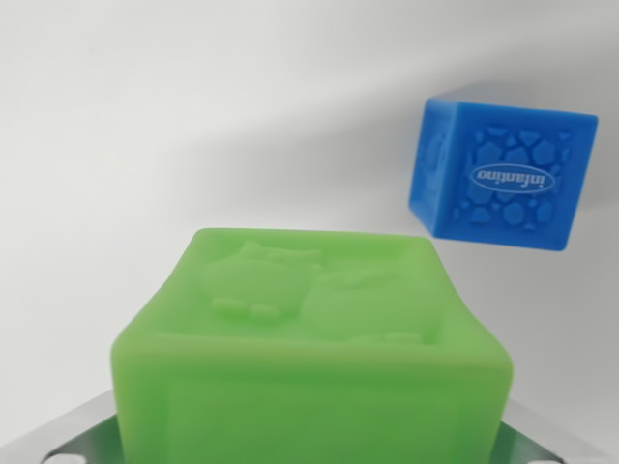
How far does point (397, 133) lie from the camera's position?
0.229 meters

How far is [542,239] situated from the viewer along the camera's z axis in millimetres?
192

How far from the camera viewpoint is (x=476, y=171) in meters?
0.186

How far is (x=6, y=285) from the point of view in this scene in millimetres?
252

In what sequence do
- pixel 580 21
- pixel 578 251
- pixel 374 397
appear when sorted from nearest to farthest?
pixel 374 397, pixel 580 21, pixel 578 251

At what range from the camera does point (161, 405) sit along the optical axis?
0.073 meters

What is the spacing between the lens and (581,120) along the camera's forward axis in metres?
0.181

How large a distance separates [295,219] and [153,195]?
0.070 metres

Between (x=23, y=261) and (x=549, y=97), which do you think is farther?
(x=23, y=261)

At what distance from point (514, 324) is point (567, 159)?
10.5 centimetres

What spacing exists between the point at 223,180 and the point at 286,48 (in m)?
0.067

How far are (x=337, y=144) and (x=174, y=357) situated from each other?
0.175 metres

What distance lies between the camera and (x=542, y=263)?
248 mm

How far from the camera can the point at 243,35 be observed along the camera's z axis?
0.711 feet

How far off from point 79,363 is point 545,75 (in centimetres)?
27.3

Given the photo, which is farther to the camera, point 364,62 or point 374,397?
point 364,62

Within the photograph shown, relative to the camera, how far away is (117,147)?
0.759ft

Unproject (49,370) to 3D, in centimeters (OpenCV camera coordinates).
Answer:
(-14.4, 7.4, 26.6)

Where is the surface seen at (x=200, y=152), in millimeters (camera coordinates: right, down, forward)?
(-55, -38, 232)

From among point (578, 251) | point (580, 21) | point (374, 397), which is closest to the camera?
point (374, 397)

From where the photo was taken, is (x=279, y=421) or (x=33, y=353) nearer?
(x=279, y=421)

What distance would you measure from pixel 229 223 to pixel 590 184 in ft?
0.573

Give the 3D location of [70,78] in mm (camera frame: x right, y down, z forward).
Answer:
(-111, -70, 222)
